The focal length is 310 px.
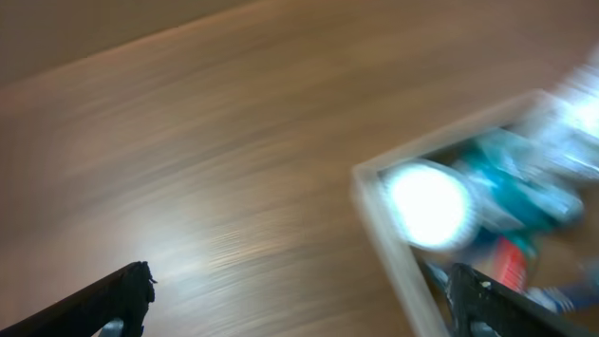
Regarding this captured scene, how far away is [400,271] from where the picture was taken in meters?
0.334

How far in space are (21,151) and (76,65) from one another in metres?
0.154

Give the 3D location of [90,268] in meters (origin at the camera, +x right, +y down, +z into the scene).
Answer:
(-0.262, 0.125, 0.383)

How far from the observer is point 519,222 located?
0.246m

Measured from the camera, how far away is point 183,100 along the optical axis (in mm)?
443

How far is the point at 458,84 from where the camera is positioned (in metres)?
0.394

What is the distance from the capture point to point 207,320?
0.345 m

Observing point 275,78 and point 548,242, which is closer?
point 548,242

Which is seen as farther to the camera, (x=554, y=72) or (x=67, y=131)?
(x=67, y=131)

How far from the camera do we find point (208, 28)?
1.570ft

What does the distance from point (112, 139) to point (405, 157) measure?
15.73 inches

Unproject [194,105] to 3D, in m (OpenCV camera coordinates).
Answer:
(-0.150, -0.089, 0.438)

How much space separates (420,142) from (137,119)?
0.391m

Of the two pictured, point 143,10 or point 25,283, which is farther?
point 143,10

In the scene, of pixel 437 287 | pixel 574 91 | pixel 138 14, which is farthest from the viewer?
pixel 138 14

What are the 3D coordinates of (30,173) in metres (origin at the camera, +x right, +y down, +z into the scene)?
(-0.386, 0.007, 0.440)

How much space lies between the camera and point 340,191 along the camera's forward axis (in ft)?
1.218

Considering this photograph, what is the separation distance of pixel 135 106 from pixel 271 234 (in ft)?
0.923

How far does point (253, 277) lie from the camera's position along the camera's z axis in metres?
0.353

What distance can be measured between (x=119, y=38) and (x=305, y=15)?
11.86 inches

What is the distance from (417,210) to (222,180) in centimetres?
23.8

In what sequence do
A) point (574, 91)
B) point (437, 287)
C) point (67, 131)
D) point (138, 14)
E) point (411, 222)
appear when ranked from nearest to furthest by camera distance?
point (411, 222), point (437, 287), point (574, 91), point (67, 131), point (138, 14)

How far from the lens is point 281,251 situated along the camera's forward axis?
1.177 ft
